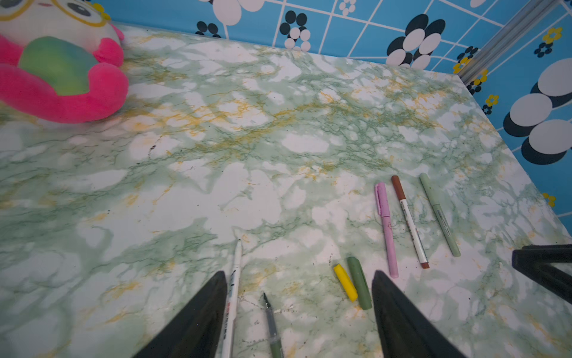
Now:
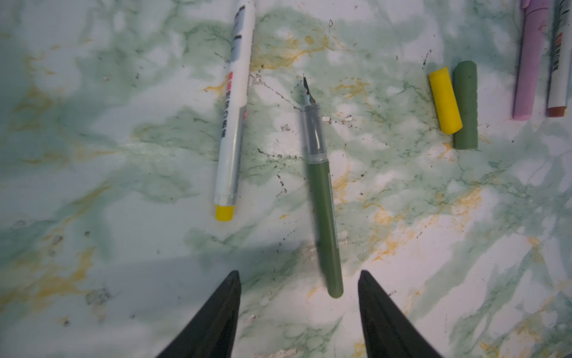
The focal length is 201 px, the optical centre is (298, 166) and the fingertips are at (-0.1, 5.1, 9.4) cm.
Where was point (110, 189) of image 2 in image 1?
out of view
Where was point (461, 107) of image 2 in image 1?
[355, 283]
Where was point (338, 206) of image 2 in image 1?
out of view
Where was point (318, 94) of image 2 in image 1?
[273, 297]
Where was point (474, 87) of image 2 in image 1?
[359, 270]
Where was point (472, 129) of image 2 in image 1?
[365, 295]
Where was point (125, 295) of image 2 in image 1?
out of view
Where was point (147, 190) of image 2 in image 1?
out of view
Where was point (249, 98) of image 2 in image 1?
[238, 311]
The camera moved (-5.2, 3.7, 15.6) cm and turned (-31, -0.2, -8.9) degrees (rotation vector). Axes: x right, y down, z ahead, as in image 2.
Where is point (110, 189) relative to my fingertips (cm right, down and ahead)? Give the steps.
Match in image 1: out of view, so can't triangulate
Estimated depth: about 9.3 cm
Right of the camera = (x - centre x) * depth / focal length = (110 - 298) * 9.3 / 201 = -8.7 cm
Down from the camera = (y - centre y) * depth / focal length = (189 - 166) * 9.3 / 201 = 1.1 cm
Offset = (right, down, depth) - fingertips = (-8.7, 1.1, 9.3) - (-0.1, 5.1, 9.4) = (-8.6, -4.0, -0.1) cm
Is that point where the fingertips would close? no
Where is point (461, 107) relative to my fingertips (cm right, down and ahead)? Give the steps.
Match in image 1: (355, 283)
Lens distortion: small
With the camera's turn undone = (355, 283) rotated by (31, 0.2, 8.9) degrees = (339, 170)
Parallax in x = 339 - 461 = -122 px
Pixels from centre = 339 - 298 = 41 px
Depth = (focal length * move right - pixels from centre * move ahead) / parallax = (201 * (-5.2) - 41 * 15.6) / (-122) = (-1045.2 - 639.6) / (-122) = -1684.8 / (-122) = 13.8 cm
Right of the camera: about 11.2 cm
Down from the camera: about -3.7 cm
Offset = (right, down, depth) - fingertips = (11.2, -3.7, 13.8) - (-0.1, 5.1, 9.4) = (11.3, -8.8, 4.4) cm
Is that point where the fingertips would close? no
